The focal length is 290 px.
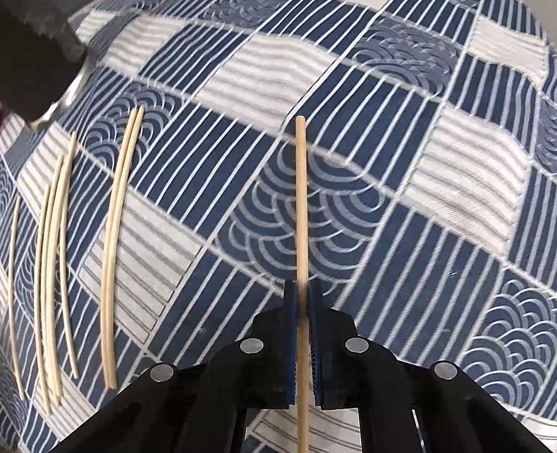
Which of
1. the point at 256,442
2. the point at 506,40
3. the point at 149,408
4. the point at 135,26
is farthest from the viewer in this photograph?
the point at 135,26

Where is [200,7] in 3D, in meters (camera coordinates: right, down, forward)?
(-0.078, -0.208, 0.213)

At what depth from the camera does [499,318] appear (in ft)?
0.388

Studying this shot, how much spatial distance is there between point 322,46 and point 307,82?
38 millimetres

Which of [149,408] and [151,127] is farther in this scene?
[151,127]

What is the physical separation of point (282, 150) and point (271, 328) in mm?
104

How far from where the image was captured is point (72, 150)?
192mm

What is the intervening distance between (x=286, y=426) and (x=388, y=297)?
3.37 inches

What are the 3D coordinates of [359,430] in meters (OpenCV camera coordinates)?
(0.039, 0.105, 0.118)

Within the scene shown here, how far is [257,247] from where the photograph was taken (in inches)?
5.92

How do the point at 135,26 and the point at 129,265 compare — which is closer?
the point at 129,265

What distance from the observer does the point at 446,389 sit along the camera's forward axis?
5.7cm

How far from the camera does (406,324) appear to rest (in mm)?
128

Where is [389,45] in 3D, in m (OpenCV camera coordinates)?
(0.078, -0.131, 0.169)

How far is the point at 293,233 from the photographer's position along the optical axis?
149 millimetres

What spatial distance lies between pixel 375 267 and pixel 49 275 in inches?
8.79

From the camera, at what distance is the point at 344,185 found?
0.492 feet

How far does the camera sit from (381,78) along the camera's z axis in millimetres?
162

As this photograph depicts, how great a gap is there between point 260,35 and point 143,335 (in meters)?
0.223

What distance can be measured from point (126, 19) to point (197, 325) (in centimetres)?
32.7

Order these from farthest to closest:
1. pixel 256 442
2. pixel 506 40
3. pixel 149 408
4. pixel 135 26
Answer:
pixel 135 26 → pixel 506 40 → pixel 256 442 → pixel 149 408

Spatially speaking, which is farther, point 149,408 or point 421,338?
point 421,338

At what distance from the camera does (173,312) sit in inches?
5.89
